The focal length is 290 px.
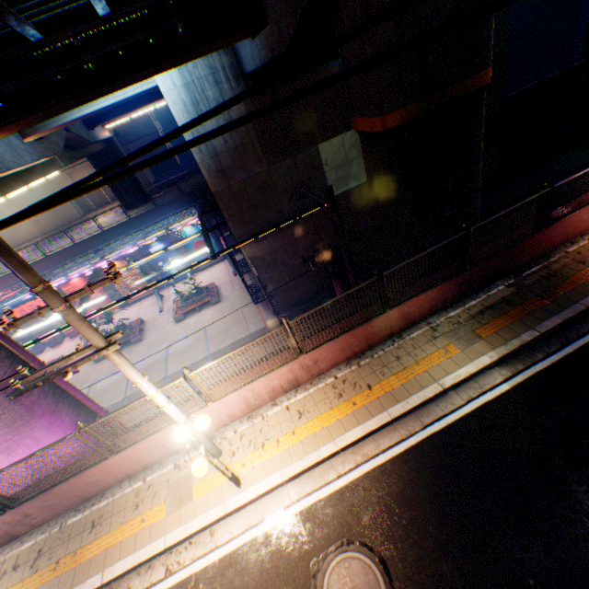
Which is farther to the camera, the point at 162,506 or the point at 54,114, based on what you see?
the point at 54,114

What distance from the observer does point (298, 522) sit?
5.89 metres

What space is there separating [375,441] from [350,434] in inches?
22.6

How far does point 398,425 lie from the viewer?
666 cm

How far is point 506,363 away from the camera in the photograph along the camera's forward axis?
6934mm

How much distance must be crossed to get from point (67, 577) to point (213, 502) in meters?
3.40

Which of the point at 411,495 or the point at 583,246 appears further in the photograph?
the point at 583,246

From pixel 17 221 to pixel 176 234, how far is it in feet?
90.4

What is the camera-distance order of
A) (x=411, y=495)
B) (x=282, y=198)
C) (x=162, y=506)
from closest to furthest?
1. (x=411, y=495)
2. (x=162, y=506)
3. (x=282, y=198)

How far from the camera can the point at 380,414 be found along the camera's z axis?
6.79 metres

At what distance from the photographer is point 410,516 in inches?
212

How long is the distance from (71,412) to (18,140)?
10.9m

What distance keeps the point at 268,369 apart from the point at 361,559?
407 cm

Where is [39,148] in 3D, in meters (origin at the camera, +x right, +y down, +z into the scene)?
(-11.17, -6.38, 12.88)

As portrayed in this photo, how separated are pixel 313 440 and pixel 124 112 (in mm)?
25340

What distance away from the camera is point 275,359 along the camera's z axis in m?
7.75

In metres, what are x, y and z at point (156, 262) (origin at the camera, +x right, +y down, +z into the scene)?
(-12.99, -3.00, 27.80)

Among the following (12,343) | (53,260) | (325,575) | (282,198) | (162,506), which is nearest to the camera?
(325,575)

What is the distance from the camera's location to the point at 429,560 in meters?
4.89

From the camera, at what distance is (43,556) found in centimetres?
680

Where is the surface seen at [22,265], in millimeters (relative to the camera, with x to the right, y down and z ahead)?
(-3627, -387, 3928)

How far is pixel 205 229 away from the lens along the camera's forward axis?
17.5 meters

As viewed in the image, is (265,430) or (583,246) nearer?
(265,430)
